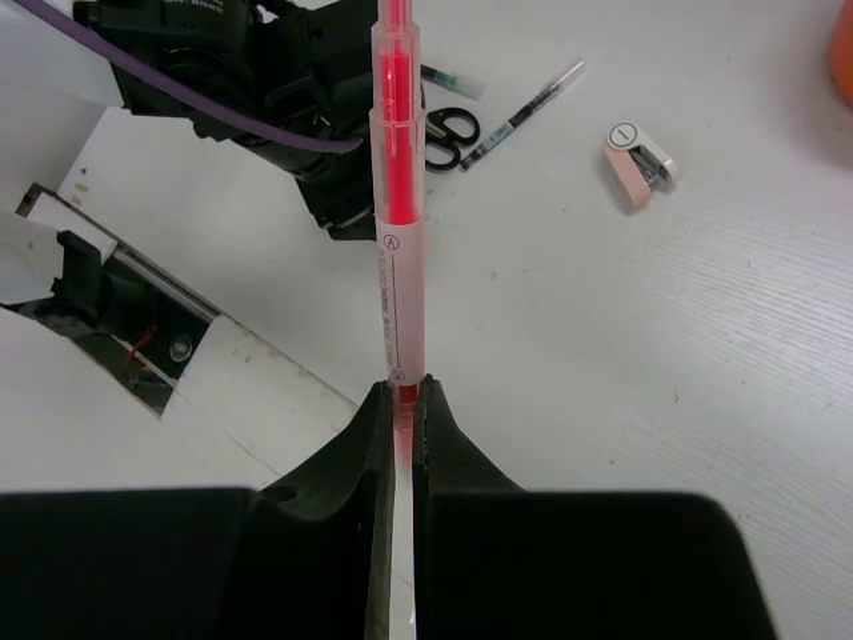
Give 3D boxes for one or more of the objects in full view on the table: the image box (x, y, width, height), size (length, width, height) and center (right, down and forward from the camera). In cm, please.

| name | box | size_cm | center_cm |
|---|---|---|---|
| pink stapler | [605, 123, 75, 86] | [6.3, 4.2, 2.7] | [16.7, -12.2, 42.1] |

